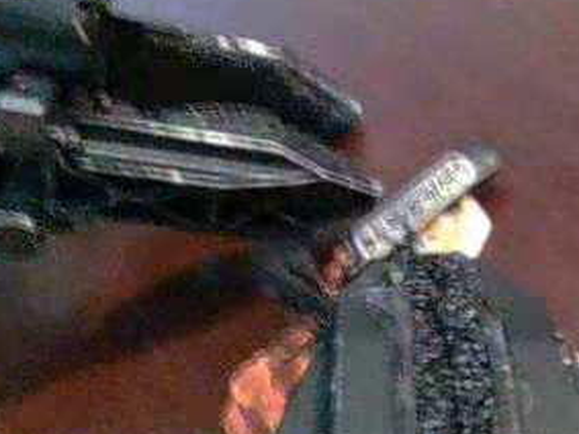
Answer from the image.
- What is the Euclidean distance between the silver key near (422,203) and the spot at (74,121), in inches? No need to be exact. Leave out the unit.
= 3
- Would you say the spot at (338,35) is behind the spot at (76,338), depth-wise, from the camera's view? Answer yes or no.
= yes
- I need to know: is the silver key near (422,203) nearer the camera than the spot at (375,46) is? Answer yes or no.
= yes
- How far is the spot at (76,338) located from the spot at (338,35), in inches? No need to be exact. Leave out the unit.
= 5
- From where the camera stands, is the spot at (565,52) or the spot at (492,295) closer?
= spot at (492,295)
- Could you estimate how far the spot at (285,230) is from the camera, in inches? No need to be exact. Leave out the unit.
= 8
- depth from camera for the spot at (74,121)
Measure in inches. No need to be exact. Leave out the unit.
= 7
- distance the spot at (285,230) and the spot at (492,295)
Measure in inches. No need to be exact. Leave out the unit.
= 5
